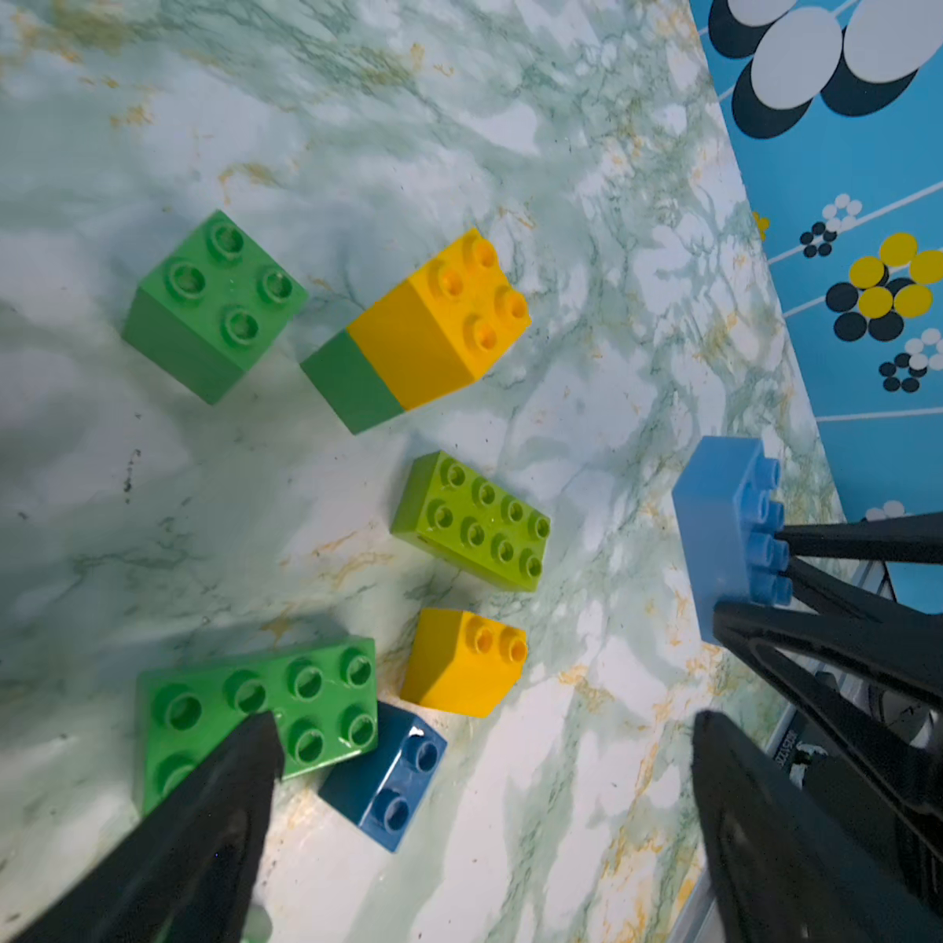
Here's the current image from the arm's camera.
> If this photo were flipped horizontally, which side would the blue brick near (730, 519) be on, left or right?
Left.
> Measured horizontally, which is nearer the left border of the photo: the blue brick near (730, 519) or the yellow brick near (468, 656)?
The yellow brick.
